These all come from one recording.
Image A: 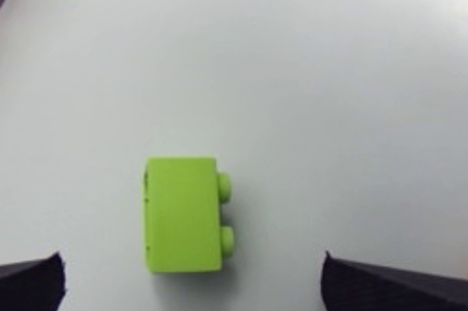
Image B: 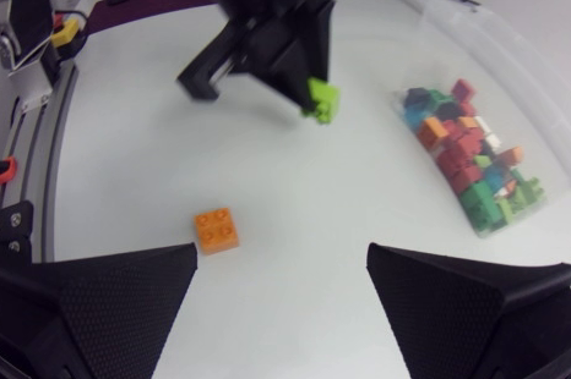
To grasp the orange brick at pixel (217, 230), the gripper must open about 3.5 centimeters.
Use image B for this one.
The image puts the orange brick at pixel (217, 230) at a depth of 22.6 centimeters.
